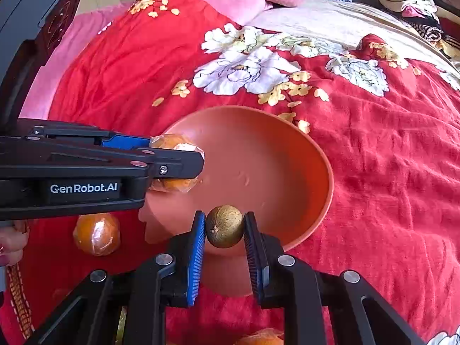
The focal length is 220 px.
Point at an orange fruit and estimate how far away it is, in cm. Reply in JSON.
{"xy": [95, 233], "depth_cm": 13.7}
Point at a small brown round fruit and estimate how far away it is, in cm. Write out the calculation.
Pixel: (223, 223)
Opposite edges: (224, 205), (224, 248)
Span in the image = 248 - 205 = 43 px
Real span ≈ 2.3 cm
Distance from the camera = focal length · real span / span in the image = 220 · 2.3 / 43 = 11.8 cm
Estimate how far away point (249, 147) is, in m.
0.194
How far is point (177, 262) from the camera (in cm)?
7.6
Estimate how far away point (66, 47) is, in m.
0.287
